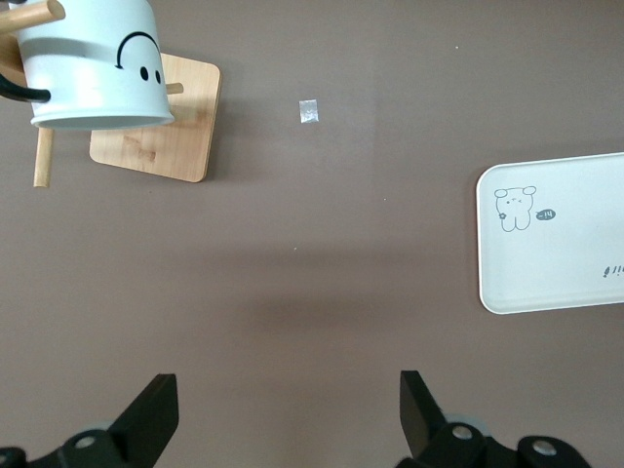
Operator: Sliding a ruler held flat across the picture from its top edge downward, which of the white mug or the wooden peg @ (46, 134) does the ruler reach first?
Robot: the white mug
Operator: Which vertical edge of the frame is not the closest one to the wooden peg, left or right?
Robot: right
